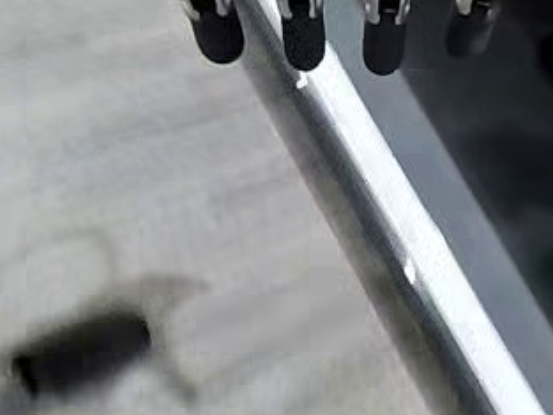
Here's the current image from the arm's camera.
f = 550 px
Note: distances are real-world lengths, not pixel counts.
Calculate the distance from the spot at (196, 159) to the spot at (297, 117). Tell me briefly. 137 millimetres or so.
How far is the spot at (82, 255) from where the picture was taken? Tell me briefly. It's about 600 millimetres away.
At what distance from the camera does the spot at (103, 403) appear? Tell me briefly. It's roughly 561 millimetres from the lens.
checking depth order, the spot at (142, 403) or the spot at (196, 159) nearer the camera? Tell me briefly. Pretty sure it's the spot at (142, 403).
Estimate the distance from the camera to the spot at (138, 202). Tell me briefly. Approximately 627 millimetres.
